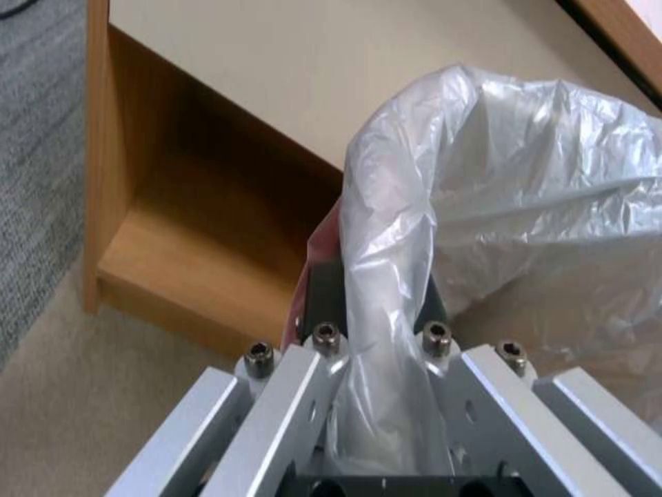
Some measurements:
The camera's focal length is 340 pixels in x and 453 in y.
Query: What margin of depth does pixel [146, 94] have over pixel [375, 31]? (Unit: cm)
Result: approx. 11.7 centimeters
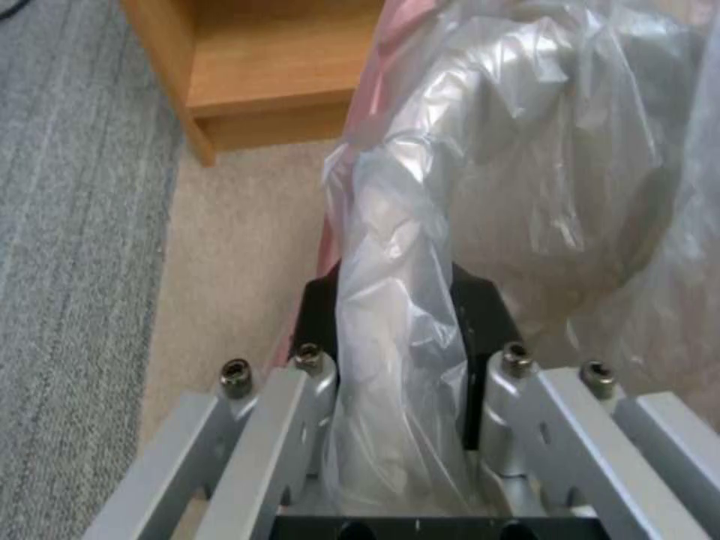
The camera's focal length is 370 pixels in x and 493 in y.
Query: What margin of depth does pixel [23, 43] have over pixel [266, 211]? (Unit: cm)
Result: approx. 11.4 centimeters
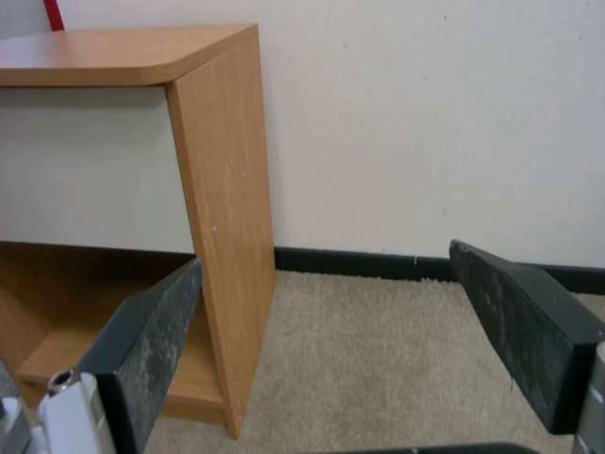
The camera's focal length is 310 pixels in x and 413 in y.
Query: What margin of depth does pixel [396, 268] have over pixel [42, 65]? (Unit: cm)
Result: approx. 49.3 centimeters
